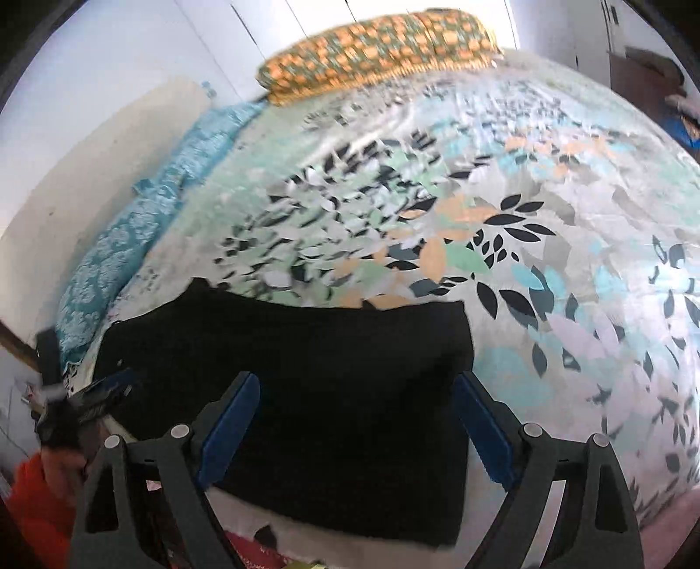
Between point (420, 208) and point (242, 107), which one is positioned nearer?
point (420, 208)

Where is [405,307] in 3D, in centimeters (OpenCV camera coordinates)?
(4.2, 0.5, 21.7)

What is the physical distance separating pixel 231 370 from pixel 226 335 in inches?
1.81

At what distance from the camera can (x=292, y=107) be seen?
92.3 centimetres

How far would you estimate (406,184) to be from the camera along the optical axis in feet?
1.094

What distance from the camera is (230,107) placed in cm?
101.0

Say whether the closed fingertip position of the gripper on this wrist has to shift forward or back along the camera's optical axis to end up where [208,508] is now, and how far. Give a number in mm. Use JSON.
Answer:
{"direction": "back", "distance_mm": 87}

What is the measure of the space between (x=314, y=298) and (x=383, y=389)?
0.420 feet

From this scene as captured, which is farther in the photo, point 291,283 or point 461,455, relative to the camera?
point 291,283

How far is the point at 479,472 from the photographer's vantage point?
13.3 centimetres

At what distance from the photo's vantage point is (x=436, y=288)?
22.7 centimetres

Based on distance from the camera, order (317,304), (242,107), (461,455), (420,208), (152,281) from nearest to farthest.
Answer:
(461,455) < (317,304) < (420,208) < (152,281) < (242,107)

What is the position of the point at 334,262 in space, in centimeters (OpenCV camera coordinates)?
(-2.1, -4.3, 29.9)

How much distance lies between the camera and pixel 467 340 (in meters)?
0.184

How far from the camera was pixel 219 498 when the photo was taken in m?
0.182

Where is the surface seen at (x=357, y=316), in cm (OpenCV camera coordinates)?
(0.3, 1.3, 22.9)

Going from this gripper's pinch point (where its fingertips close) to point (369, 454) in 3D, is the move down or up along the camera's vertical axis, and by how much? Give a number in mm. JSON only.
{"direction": "down", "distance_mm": 69}

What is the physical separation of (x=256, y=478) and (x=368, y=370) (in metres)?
0.135

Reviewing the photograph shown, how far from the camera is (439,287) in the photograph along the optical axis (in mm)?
226

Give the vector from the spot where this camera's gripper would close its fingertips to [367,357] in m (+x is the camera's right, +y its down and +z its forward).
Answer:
(0.009, 0.007, 0.074)

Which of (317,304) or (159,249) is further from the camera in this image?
(159,249)

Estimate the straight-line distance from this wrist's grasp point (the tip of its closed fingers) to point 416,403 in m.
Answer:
0.069

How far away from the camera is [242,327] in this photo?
0.272 metres

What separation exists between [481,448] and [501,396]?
96 mm

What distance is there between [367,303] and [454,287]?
0.262 feet

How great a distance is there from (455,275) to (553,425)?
0.497ft

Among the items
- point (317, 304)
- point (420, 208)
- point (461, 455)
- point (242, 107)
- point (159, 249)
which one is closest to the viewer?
point (461, 455)
